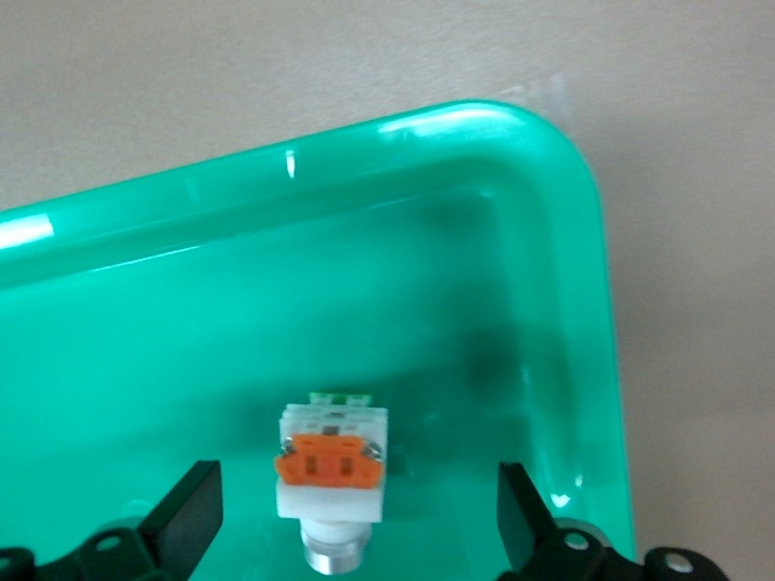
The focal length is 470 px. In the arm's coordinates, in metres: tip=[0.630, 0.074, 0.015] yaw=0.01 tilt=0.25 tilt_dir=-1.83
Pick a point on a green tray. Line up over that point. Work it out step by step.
Green tray: pixel (509, 243)
Where the gripper would land: (361, 473)
Gap right in the image ≈ 0.050 m
Gap up in the image ≈ 0.077 m
Image right, in the arm's axes = (cos(yaw), sin(yaw)) = (cos(0.01), sin(0.01)) = (1.000, 0.010)
Image up, in the arm's axes = (-sin(yaw), cos(yaw)) = (-0.010, 1.000)
Move = gap right · image right + gap up · image up = 0.050 · (1.000, 0.010) + 0.077 · (-0.010, 1.000) = (0.049, 0.077) m
Goal = tip + move = (0.630, 0.074) + (0.049, 0.077) = (0.679, 0.151) m
Length of the move = √(0.049² + 0.077²) = 0.091 m
Lined up to begin with (within 0.02 m)? 0.091 ≥ 0.02, so no
